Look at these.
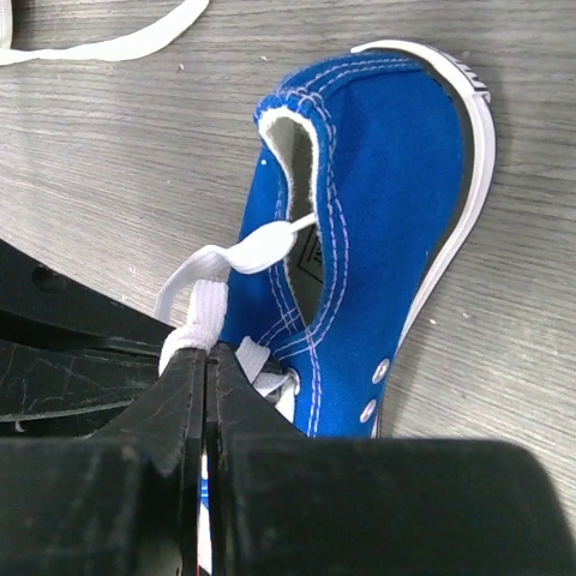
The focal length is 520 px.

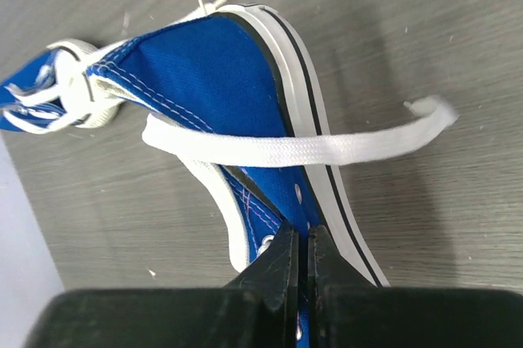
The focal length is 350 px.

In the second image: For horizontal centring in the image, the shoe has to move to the right.
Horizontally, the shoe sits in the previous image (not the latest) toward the right.
